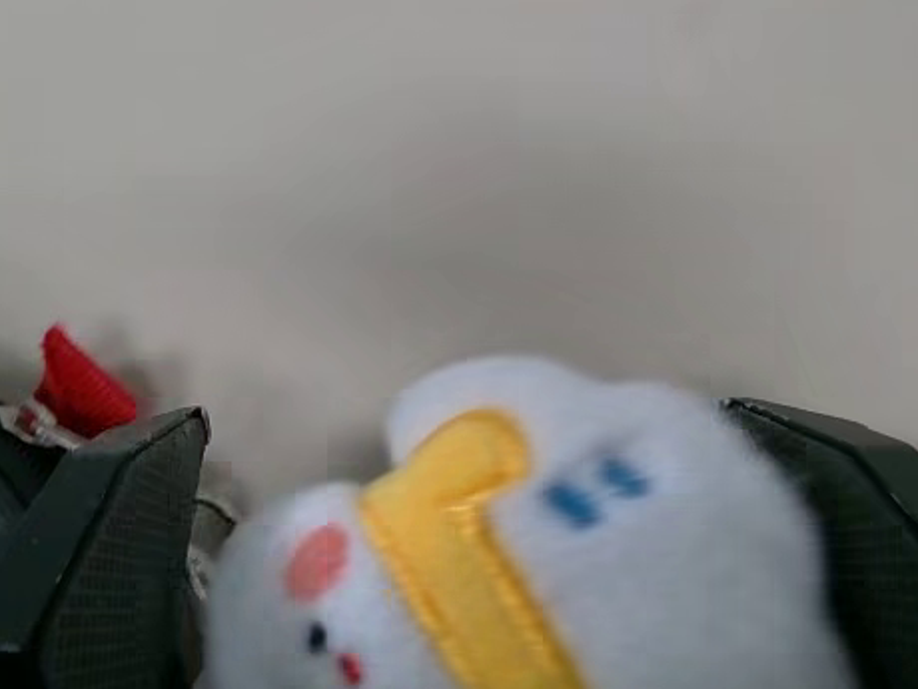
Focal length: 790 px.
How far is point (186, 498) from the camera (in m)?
0.097
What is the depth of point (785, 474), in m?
0.086
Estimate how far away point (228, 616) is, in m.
0.092
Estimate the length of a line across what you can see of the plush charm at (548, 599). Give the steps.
Actual size ≈ 6.5 cm
Endpoints: (211, 602), (824, 597)
Apparent size = √((824 - 211)² + (602 - 597)²) = 613 px
